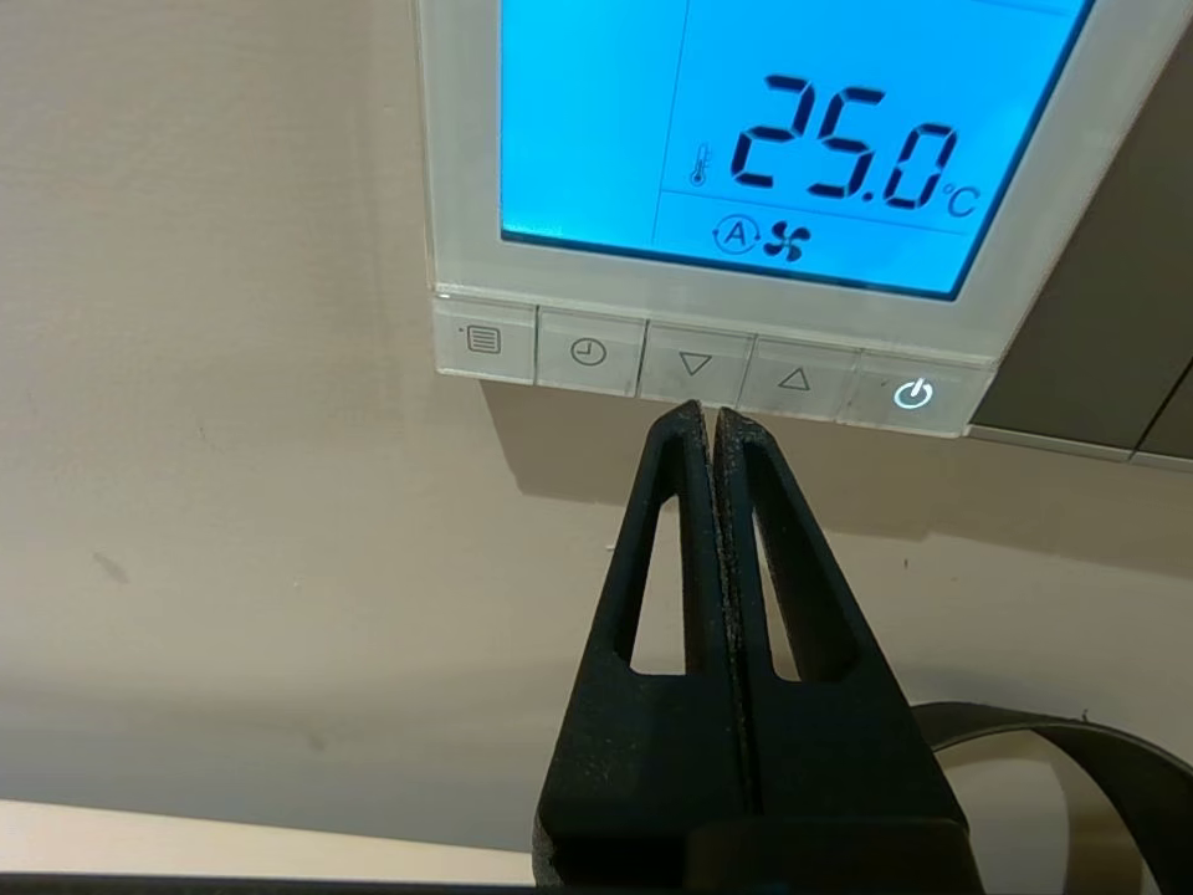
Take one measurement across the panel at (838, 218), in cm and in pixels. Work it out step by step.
Actual size: about 8.5 cm
Opposite edges: (430, 218), (1079, 218)
Size in pixels = 1079 - 430 = 649 px
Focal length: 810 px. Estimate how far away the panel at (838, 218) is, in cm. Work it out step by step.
Distance = focal length * actual size / size in pixels = 810 * 8.5 / 649 = 10.6 cm
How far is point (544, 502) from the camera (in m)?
0.17
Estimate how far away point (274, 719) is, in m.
0.25
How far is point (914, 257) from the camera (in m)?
0.11
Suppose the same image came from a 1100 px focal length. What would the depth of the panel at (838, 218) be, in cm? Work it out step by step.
Distance = focal length * actual size / size in pixels = 1100 * 8.5 / 649 = 14.4 cm
